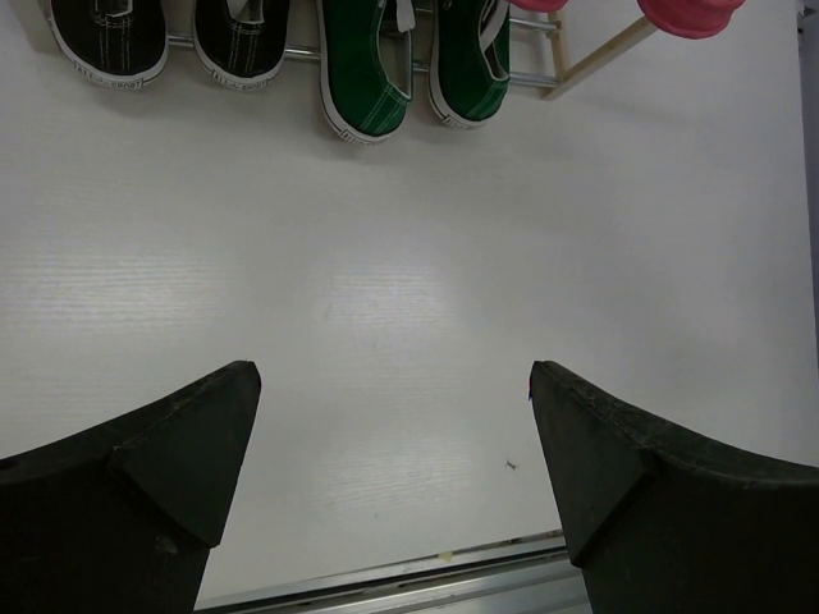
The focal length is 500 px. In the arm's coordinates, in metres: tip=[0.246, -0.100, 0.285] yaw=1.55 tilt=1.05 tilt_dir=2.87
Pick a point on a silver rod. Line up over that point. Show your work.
Silver rod: at (181, 39)
Going straight down, the gripper lands at: (268, 369)
Gap right in the image ≈ -0.076 m
Gap up in the image ≈ 0.248 m
Image right, in the arm's axes = (cos(yaw), sin(yaw)) = (cos(1.55), sin(1.55)) = (0.021, 1.000)
Image up, in the arm's axes = (-sin(yaw), cos(yaw)) = (-1.000, 0.021)
Move = gap right * image right + gap up * image up = -0.076 * (0.021, 1.000) + 0.248 * (-1.000, 0.021) = (-0.250, -0.071) m
Target = tip + move = (0.246, -0.100) + (-0.250, -0.071) = (-0.004, -0.171) m
Length of the move = sqrt((-0.250)^2 + (-0.071)^2) = 0.260 m
Lined up before moving (within 0.02 m)? 0.260 >= 0.02, so no
